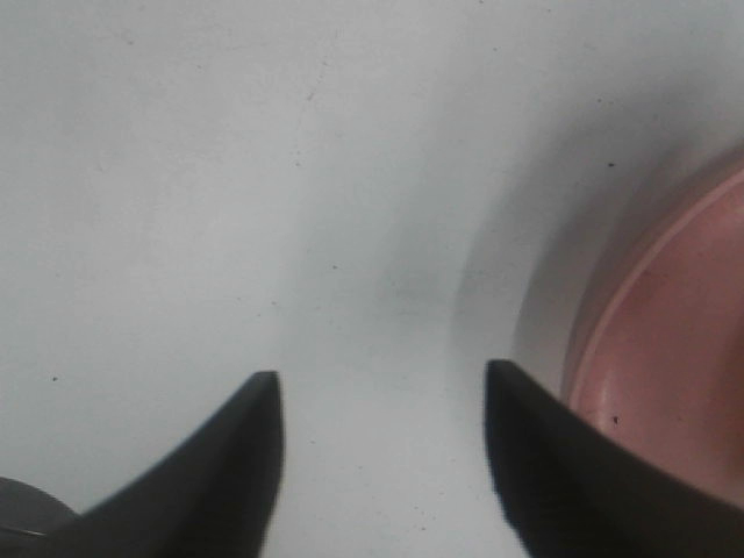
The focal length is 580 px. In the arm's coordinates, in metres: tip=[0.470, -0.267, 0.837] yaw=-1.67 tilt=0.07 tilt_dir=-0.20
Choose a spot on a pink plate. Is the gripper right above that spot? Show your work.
Pink plate: pixel (674, 349)
Spot straight below the gripper: (366, 283)
Gap right in the picture ≈ 0.107 m
Gap up in the picture ≈ -0.022 m
Picture right, in the arm's axes = (cos(yaw), sin(yaw)) = (cos(-1.67), sin(-1.67)) = (-0.099, -0.995)
Picture up, in the arm's axes = (-sin(yaw), cos(yaw)) = (0.995, -0.099)
Move = gap right × picture right + gap up × picture up = 0.107 × (-0.099, -0.995) + (-0.022) × (0.995, -0.099) = (-0.032, -0.104) m
Target = tip + move = (0.470, -0.267) + (-0.032, -0.104) = (0.438, -0.371) m
Distance to move = √((-0.032)² + (-0.104)²) = 0.109 m
Lined up (within 0.02 m)? 0.109 ≥ 0.02, so no
